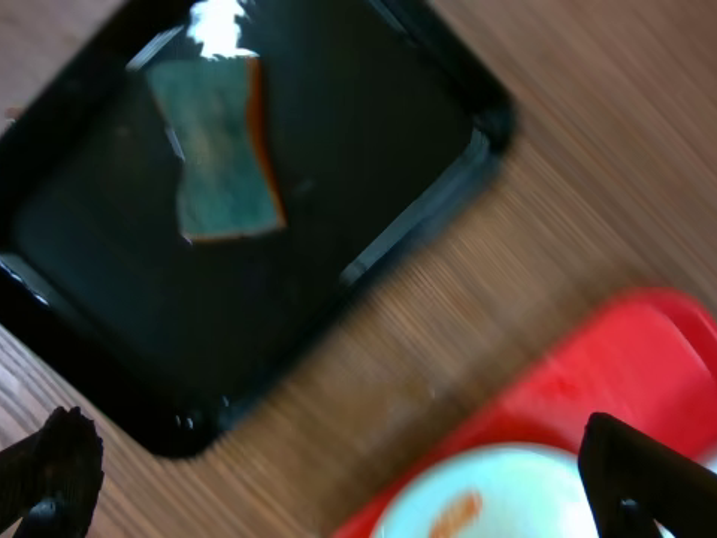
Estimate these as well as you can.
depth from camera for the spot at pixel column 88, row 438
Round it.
0.09 meters

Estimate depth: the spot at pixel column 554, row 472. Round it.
0.32 meters

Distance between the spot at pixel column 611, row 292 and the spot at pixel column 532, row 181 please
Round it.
0.09 meters

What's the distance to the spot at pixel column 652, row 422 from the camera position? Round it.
0.32 meters

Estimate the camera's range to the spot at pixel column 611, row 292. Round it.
0.31 meters

